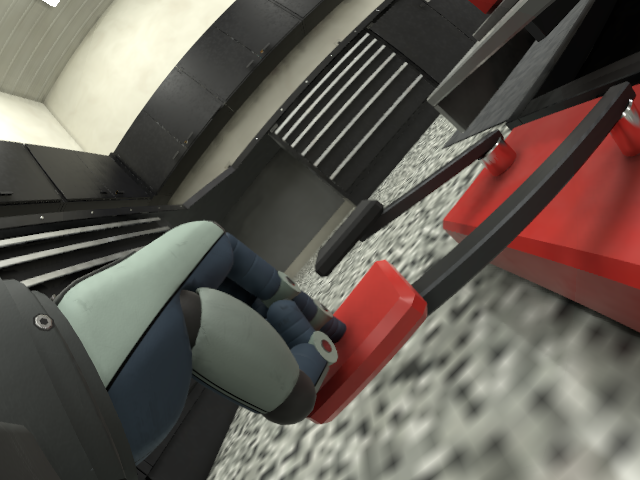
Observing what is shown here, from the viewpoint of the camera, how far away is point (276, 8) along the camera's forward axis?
253.9 centimetres

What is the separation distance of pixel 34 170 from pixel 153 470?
2.02 metres

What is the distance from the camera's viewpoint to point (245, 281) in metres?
0.12

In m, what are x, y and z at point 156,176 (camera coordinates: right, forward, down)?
(-1.535, 2.777, -0.596)

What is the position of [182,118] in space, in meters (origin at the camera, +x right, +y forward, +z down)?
(-1.269, 2.702, -1.121)

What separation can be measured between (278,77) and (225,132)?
2.506 feet

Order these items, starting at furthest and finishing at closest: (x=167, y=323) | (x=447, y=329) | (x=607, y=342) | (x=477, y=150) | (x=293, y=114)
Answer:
(x=293, y=114), (x=447, y=329), (x=477, y=150), (x=607, y=342), (x=167, y=323)

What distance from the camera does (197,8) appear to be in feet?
9.45

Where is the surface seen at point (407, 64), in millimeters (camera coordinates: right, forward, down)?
(685, 2252, -1374)

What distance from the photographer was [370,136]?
2.32m

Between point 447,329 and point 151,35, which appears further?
point 151,35

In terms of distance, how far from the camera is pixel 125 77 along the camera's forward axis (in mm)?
3004

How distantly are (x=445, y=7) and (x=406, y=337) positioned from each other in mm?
3031

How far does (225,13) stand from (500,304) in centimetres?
337.9

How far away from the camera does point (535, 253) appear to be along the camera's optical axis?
19.8cm

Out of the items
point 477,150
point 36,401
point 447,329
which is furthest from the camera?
point 447,329

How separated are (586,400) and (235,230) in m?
3.19

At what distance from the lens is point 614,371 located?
135 millimetres

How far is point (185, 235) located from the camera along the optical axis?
3.80 inches

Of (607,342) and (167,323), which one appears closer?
(167,323)

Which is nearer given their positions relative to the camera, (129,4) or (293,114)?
(293,114)

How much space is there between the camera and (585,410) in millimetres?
136

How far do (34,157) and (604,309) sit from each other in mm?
2699
